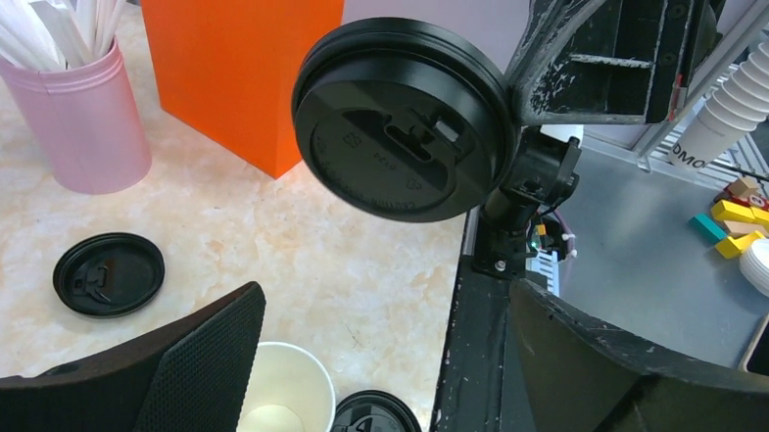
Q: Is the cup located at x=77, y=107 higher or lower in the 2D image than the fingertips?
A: higher
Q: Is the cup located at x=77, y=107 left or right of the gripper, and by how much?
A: left by 300 millimetres
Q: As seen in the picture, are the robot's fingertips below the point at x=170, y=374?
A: no
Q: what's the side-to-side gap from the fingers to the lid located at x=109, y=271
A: left by 275 millimetres
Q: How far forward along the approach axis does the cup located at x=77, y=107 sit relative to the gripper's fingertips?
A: roughly 275 millimetres
